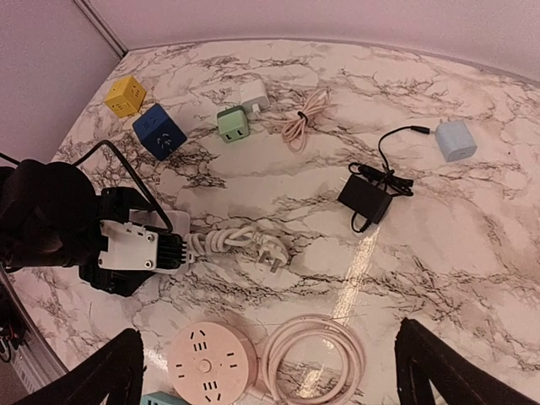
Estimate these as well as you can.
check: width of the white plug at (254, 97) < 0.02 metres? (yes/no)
no
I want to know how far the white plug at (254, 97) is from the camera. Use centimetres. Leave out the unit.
41.7
